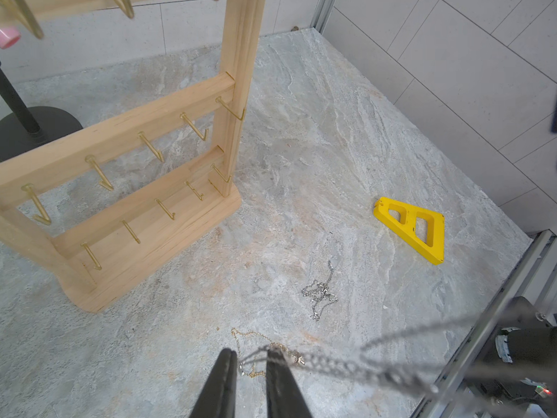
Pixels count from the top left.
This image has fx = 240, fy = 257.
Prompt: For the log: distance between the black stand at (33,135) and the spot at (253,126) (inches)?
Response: About 13.3 in

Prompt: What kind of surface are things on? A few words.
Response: Grey, marbled stone-look surface

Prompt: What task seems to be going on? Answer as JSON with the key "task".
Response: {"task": "picking up chains, likely to hang them on the hooks of a wooden rack"}

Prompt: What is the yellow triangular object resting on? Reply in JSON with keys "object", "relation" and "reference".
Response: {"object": "yellow triangular object", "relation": "on", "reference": "grey stone-look surface"}

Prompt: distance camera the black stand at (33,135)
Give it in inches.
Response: About 12.1 in

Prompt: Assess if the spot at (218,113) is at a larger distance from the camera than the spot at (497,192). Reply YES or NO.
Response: NO

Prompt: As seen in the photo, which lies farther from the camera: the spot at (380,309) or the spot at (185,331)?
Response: The spot at (380,309)

